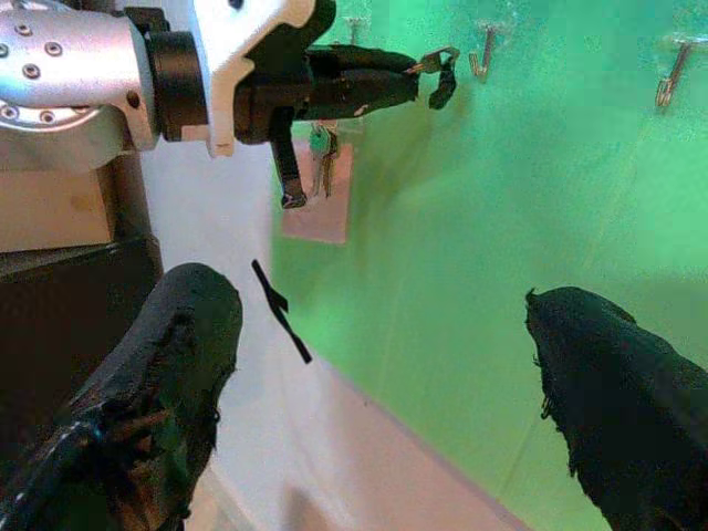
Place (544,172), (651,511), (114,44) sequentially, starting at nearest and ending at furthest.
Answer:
(651,511), (114,44), (544,172)

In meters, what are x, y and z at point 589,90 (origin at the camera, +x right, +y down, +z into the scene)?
(0.113, -0.081, 0.210)

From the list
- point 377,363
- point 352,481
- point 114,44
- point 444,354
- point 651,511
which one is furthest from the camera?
point 352,481

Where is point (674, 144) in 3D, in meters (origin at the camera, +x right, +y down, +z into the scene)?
(0.141, -0.051, 0.193)

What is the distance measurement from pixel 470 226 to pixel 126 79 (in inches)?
7.83

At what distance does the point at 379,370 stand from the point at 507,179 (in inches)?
7.97

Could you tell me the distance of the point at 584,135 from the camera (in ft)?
0.711

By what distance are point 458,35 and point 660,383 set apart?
0.233 metres

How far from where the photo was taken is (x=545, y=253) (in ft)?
0.815

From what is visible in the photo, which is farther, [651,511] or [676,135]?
[676,135]

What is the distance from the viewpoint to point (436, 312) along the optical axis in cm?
31.9

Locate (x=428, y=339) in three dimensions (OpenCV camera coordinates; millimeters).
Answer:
(57, 58, 332)

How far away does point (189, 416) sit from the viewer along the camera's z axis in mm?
69

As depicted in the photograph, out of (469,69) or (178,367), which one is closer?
(178,367)

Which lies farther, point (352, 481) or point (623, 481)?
point (352, 481)

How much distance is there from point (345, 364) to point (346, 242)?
0.410ft

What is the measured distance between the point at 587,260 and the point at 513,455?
152mm

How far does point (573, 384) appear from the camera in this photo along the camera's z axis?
8.1 centimetres

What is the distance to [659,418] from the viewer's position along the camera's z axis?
0.062 m

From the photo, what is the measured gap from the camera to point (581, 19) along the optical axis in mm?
204

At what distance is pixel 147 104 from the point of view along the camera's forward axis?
7.13 inches

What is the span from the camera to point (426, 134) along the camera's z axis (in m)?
0.281

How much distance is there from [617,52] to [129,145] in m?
0.221
